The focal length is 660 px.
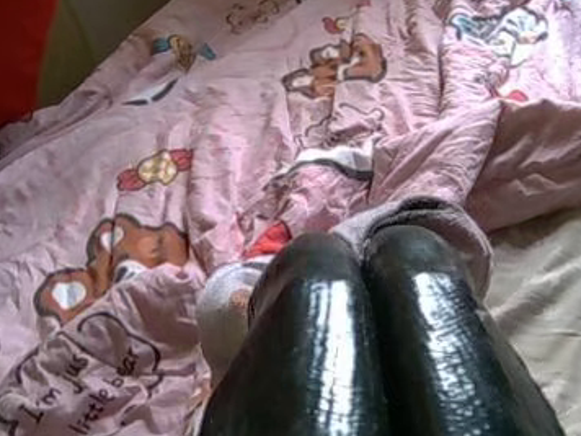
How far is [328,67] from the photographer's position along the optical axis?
1.052 m

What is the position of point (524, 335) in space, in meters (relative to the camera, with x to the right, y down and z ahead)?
(0.203, 0.102, 0.549)

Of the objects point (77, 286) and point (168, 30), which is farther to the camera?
point (168, 30)

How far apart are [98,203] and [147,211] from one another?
8.5 cm

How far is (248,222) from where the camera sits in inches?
28.00

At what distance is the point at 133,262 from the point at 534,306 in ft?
1.391

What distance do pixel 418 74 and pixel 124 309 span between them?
0.557 metres

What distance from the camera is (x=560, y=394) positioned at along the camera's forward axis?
49.2 centimetres

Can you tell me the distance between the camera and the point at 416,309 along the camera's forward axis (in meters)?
0.067

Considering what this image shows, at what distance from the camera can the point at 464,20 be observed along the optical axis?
3.410 feet

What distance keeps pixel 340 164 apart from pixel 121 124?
38.1 centimetres

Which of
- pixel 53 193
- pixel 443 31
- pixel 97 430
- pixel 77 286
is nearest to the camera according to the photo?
pixel 97 430

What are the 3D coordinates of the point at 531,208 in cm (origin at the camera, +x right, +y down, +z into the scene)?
(25.3, -1.0, 67.1)

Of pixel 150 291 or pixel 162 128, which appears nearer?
pixel 150 291

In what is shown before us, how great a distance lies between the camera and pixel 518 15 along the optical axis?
1.030 metres

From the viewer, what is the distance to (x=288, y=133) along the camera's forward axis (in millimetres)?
888

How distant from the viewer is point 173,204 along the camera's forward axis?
0.795m

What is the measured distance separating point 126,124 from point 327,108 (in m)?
0.290

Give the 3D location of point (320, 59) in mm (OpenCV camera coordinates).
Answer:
(50, -257, 1081)

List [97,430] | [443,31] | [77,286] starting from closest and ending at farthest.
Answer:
[97,430]
[77,286]
[443,31]

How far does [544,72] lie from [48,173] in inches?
26.60

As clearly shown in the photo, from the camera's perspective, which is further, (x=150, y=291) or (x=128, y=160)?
(x=128, y=160)

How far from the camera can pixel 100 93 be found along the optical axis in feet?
3.524
